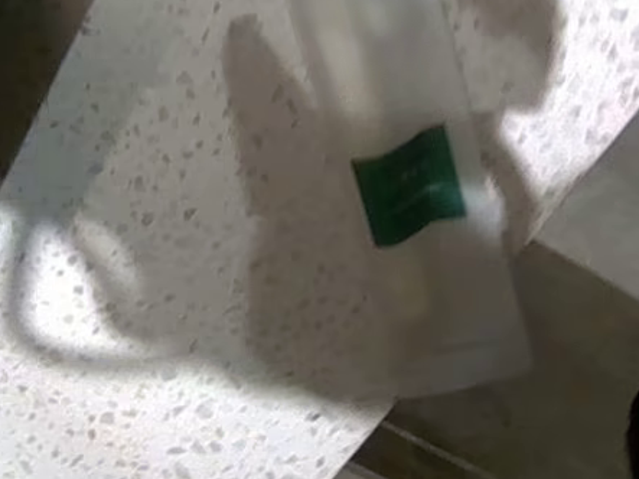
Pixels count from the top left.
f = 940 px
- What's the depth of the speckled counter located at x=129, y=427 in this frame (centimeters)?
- Depth: 30.3 cm.
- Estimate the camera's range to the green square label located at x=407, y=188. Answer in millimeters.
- It's 252 mm away.
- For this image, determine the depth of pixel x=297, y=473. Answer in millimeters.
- Looks like 314 mm.
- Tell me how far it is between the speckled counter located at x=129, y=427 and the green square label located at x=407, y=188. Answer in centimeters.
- ~12.3 cm
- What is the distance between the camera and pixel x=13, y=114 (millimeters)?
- That's 248 mm.
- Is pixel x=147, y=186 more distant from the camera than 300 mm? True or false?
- false
